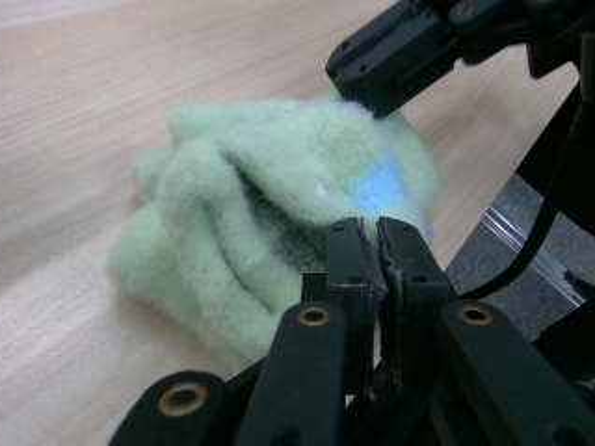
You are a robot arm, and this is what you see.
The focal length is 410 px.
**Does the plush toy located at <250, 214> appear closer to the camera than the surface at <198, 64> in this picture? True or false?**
True.

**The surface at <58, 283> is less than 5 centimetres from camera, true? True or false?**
False.

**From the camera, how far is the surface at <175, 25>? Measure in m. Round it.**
It's about 0.20 metres away.

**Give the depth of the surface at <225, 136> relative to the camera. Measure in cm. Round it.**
It's about 11 centimetres away.

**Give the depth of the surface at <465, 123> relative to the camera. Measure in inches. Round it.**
9 inches or so.

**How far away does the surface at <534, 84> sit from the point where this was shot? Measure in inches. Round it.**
11 inches from the camera.

